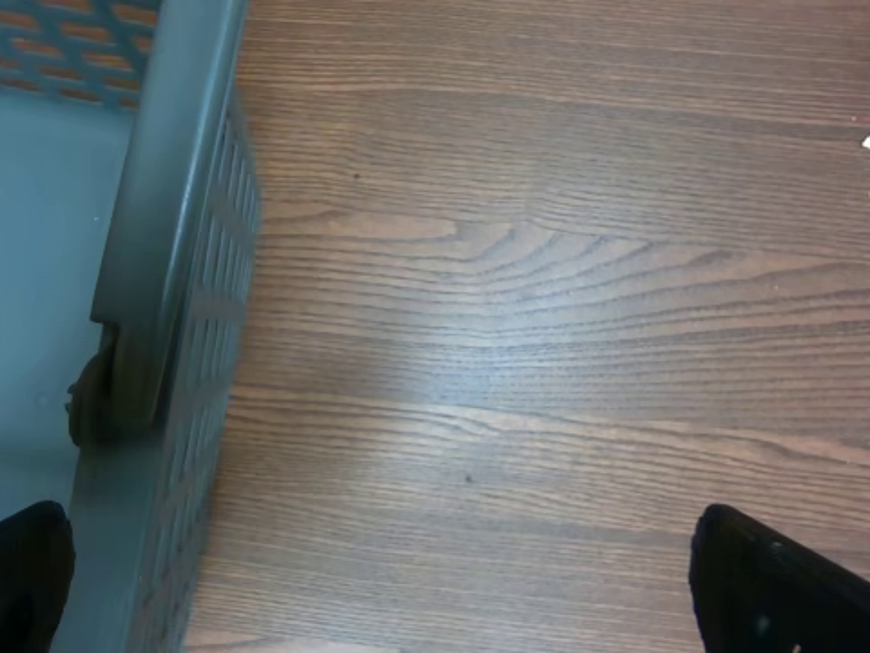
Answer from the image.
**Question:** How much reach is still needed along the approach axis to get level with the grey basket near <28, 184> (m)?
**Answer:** Roughly 0.319 metres ahead of the tips.

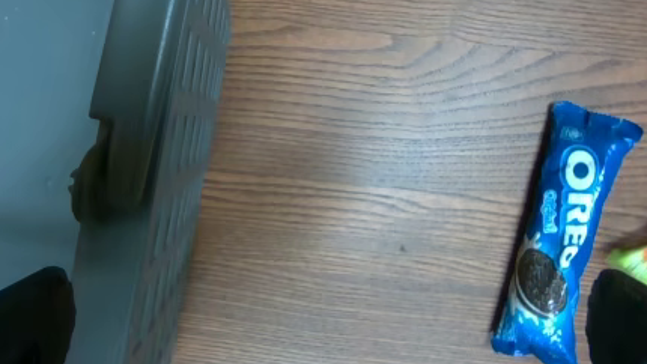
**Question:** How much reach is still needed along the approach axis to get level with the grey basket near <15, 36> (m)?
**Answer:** Roughly 0.300 metres ahead of the tips.

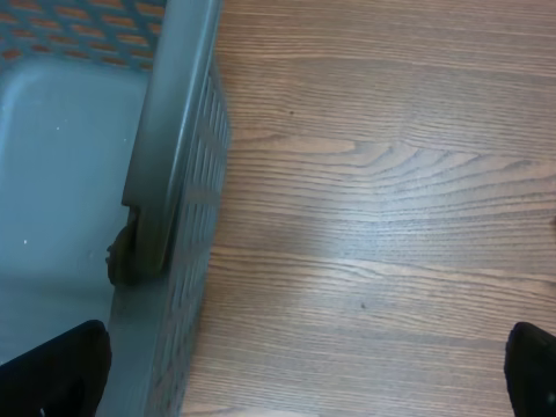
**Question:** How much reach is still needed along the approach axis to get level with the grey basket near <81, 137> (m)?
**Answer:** Roughly 0.309 metres ahead of the tips.

